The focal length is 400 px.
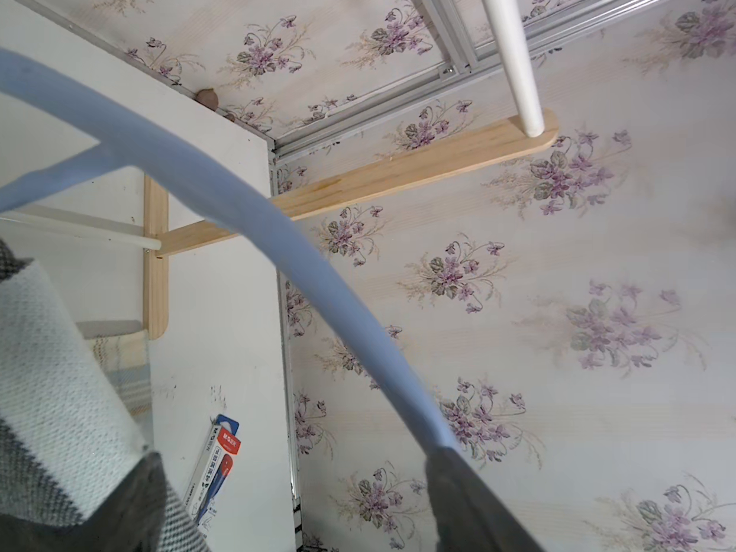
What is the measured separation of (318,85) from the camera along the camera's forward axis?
0.691 meters

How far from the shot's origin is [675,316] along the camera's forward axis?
592 millimetres

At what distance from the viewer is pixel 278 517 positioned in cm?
64.6

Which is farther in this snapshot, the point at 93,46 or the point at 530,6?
the point at 530,6

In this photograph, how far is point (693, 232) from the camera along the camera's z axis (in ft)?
1.932

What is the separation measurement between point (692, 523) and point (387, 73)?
713mm

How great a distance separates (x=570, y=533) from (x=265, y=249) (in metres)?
0.687

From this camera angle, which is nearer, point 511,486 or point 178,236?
point 178,236

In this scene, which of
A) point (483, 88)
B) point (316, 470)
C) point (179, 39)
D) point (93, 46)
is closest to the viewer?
point (93, 46)

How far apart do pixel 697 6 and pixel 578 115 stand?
0.583 ft

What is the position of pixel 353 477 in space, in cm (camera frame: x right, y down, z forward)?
(-3.4, 33.5, 74.9)

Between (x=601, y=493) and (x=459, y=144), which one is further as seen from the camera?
(x=601, y=493)

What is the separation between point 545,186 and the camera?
0.658 metres

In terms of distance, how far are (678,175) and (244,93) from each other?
657 millimetres

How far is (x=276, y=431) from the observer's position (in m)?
0.670

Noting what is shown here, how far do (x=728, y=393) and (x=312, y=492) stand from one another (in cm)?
62.9

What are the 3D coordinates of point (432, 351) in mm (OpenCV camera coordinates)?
(101, 117, 711)

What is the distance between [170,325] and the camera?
504mm

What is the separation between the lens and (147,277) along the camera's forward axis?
472mm

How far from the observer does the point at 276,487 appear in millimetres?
652

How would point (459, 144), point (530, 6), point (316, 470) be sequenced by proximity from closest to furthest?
point (459, 144), point (530, 6), point (316, 470)

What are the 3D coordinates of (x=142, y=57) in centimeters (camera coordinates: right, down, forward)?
(-33.8, -30.8, 52.9)

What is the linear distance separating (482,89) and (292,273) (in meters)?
0.708
